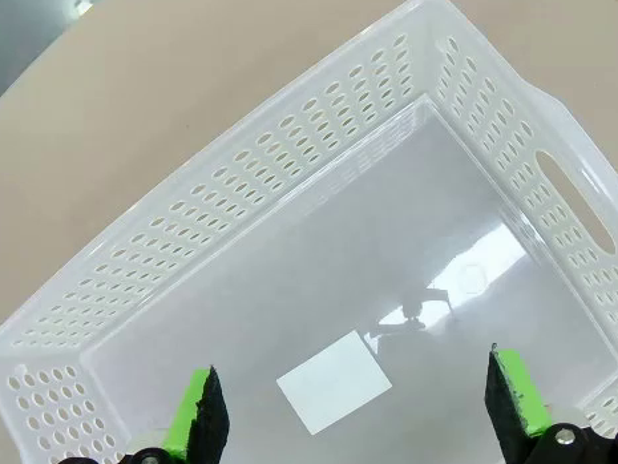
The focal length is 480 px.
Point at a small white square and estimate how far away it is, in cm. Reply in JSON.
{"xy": [340, 378], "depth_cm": 23.8}
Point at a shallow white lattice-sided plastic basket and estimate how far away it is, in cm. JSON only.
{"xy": [379, 228], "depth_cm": 24.6}
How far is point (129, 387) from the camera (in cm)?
25.4
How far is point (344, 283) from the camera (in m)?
0.24
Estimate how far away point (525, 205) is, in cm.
23.0
